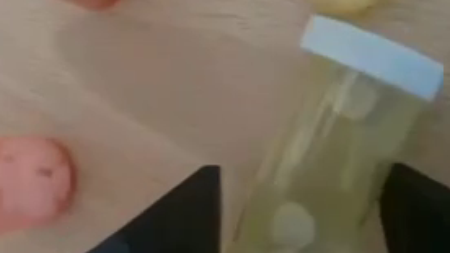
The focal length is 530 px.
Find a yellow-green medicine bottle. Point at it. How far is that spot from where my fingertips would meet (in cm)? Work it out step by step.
Where the fingertips would meet: pixel (300, 184), depth ≈ 10.9 cm
Yellow-green medicine bottle: pixel (375, 82), depth ≈ 8.9 cm
Forward = object depth - fingertip depth = 8.9 - 10.9 = -2.0 cm
Right of the fingertips ≈ 1.1 cm
Down from the fingertips ≈ -2.1 cm
Total distance = sqrt(forward^2 + right^2 + down^2) = sqrt((-2.0)^2 + 1.1^2 + (-2.1)^2) = 3.1 cm
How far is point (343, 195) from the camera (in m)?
0.095
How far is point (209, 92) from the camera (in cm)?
12.2
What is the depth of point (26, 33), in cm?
13.9
